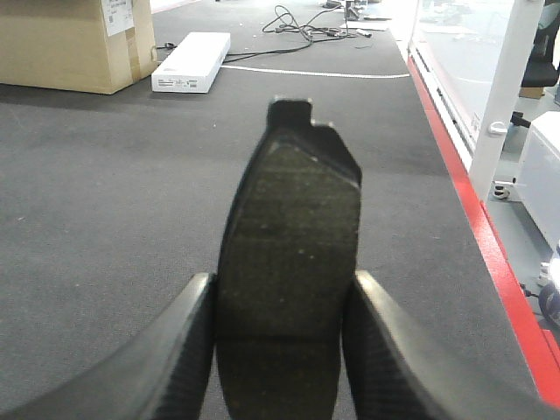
### hey which is further back, point (381, 255) or point (494, 360)
Tell me briefly.
Point (381, 255), by depth.

### hey which is further back, point (351, 206) or point (261, 73)
Tell me briefly.
Point (261, 73), by depth.

### hey which is further back, point (80, 305) or point (417, 372)
Tell me briefly.
Point (80, 305), by depth.

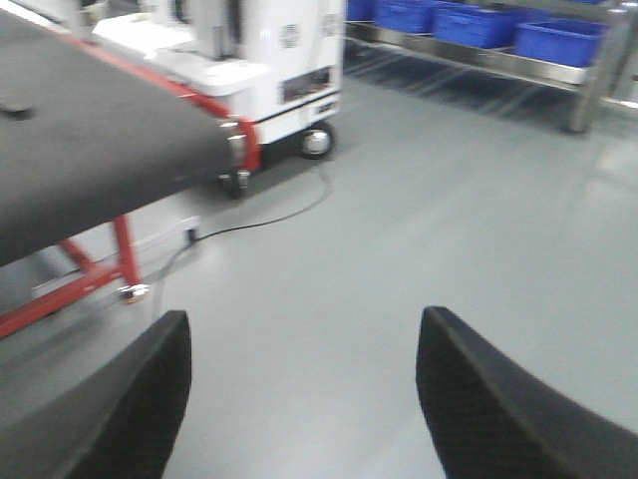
### hey which is further back, point (569, 310) or point (259, 247)
Tell me briefly.
Point (259, 247), by depth.

### hey which is further back, point (346, 297) or point (127, 421)
Tell me briefly.
Point (346, 297), by depth.

### hey which is further back, point (63, 82) or point (534, 300)
Tell me briefly.
Point (534, 300), by depth.

